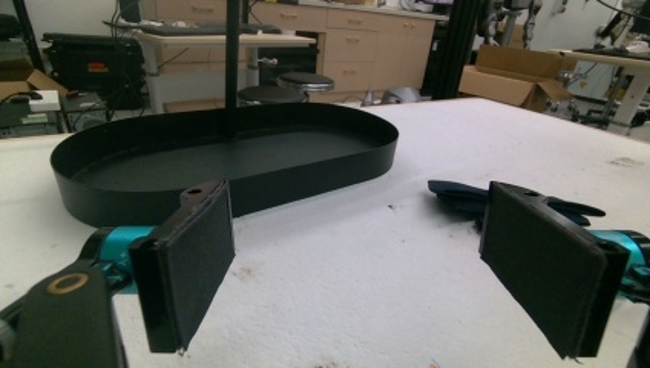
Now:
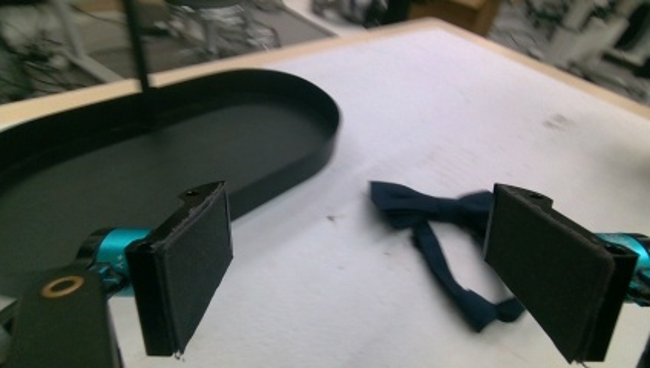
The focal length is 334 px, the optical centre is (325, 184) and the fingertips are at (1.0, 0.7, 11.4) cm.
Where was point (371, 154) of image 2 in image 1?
[428, 169]
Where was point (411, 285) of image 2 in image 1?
[476, 262]
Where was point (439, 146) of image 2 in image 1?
[496, 169]
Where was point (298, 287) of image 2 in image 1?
[359, 250]
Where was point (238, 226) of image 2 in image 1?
[301, 204]
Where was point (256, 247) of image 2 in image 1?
[318, 219]
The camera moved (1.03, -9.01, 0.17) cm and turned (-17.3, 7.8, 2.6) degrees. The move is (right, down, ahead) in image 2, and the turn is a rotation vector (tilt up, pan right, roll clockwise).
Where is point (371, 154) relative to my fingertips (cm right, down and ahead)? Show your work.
Same point in image 1: (428, 169)
Lens distortion: small
Corrected for the turn = (428, 169) rotated by (17.3, -7.8, -2.6) degrees = (381, 62)
Parallax in y = 62 - 154 = -92 px
Pixels from centre = 62 - 184 = -122 px
Depth = (focal length · move down - pixels from centre · move ahead) / parallax = (334 · (-9.01) - (-122) · 0.17) / (-92) = (-3009.34 - (-20.74)) / (-92) = -2988.6 / (-92) = 32.5 cm
Right of the camera = (x - centre x) · depth / focal length = (371 - 325) · 32.5 / 334 = 4.5 cm
Down from the camera = (y - centre y) · depth / focal length = (154 - 184) · 32.5 / 334 = -2.9 cm
From the fingertips = (right, down, depth) - fingertips = (4.5, -2.9, 32.5) - (1.0, 0.7, 11.4) = (3.5, -3.6, 21.1) cm
If I closed now, would that point be between the fingertips? no
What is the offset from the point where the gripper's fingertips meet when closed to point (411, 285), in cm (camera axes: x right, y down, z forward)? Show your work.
Same point in image 1: (476, 262)
Lens distortion: small
Corrected for the turn = (476, 262) rotated by (17.3, -7.8, -2.6) degrees = (422, 153)
Parallax in y = 153 - 285 = -132 px
Pixels from centre = 153 - 184 = -31 px
Depth = (focal length · move down - pixels from centre · move ahead) / parallax = (334 · (-9.01) - (-31) · 0.17) / (-132) = (-3009.34 - (-5.27)) / (-132) = -3004.07 / (-132) = 22.8 cm
Right of the camera = (x - centre x) · depth / focal length = (411 - 325) · 22.8 / 334 = 5.9 cm
Down from the camera = (y - centre y) · depth / focal length = (285 - 184) · 22.8 / 334 = 6.9 cm
From the fingertips = (right, down, depth) - fingertips = (5.9, 6.9, 22.8) - (1.0, 0.7, 11.4) = (4.9, 6.2, 11.4) cm
If I closed now, would that point be between the fingertips? no
